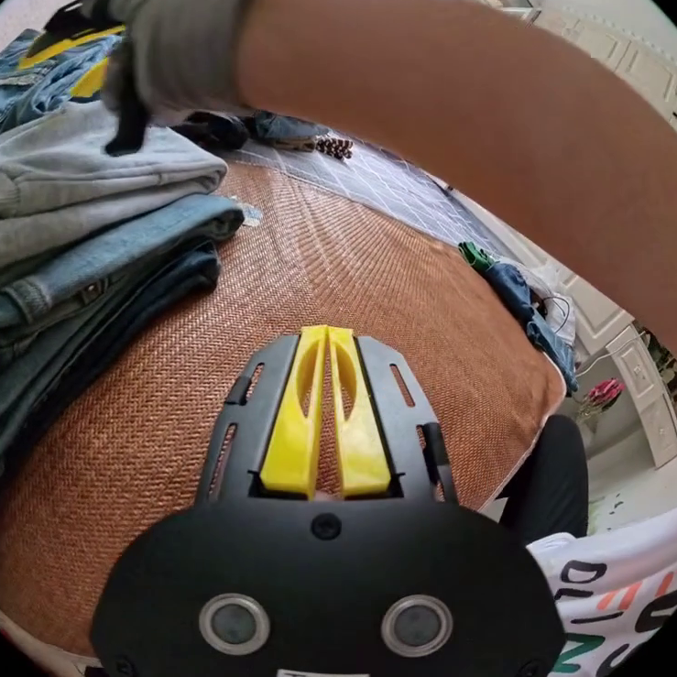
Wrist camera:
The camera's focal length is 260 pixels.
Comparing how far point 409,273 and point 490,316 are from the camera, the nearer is point 409,273.
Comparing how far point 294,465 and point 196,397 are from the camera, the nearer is point 294,465.
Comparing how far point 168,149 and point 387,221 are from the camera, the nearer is point 168,149.
